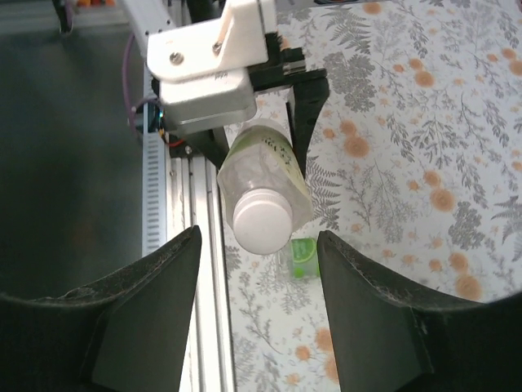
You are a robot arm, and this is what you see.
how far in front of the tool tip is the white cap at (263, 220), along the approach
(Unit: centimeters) Counting only the direction the gripper points, the white cap at (263, 220) is ahead of the jaw tips by 0.7 cm.
